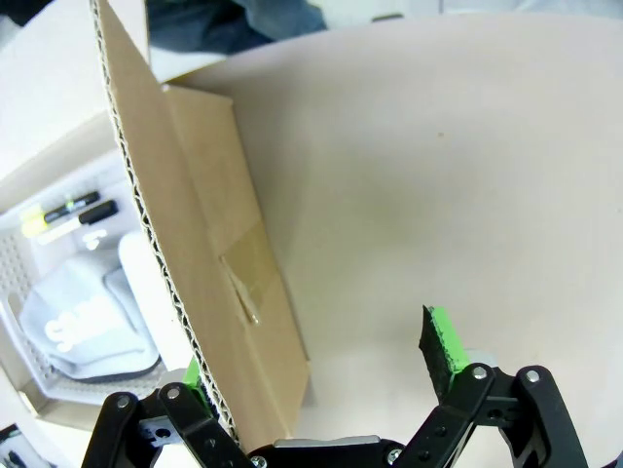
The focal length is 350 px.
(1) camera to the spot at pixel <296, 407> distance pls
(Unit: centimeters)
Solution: Seen from the camera, the spot at pixel <296, 407> lies at a depth of 26.4 cm.
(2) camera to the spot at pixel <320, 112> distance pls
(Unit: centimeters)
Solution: Seen from the camera, the spot at pixel <320, 112> lies at a depth of 26.1 cm.
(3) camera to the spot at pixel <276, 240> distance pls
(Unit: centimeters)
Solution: Seen from the camera, the spot at pixel <276, 240> lies at a depth of 29.7 cm.
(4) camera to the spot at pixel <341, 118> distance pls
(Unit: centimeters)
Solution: Seen from the camera, the spot at pixel <341, 118> lies at a depth of 26.0 cm.
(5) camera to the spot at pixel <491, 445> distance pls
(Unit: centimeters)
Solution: Seen from the camera, the spot at pixel <491, 445> lies at a depth of 32.8 cm.
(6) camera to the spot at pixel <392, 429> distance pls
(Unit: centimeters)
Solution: Seen from the camera, the spot at pixel <392, 429> lies at a depth of 33.9 cm.
